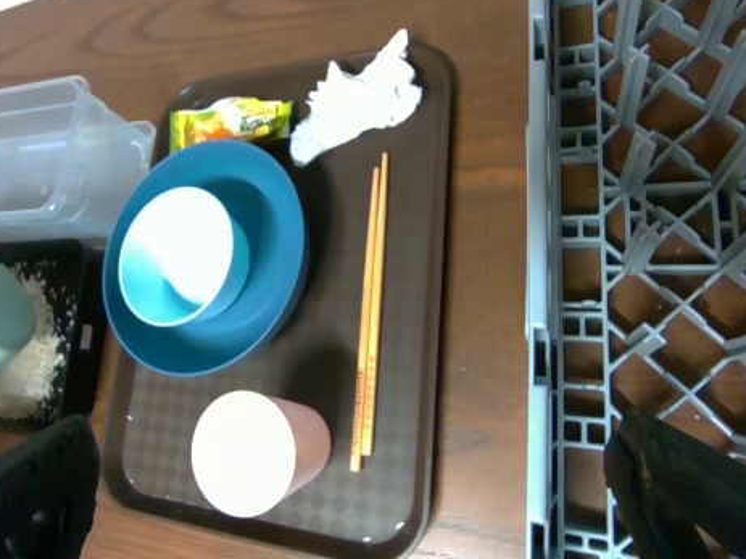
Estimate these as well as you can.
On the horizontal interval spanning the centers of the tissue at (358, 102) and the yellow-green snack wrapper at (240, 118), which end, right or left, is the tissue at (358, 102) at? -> right
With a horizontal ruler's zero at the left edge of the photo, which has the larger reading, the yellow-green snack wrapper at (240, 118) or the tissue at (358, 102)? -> the tissue
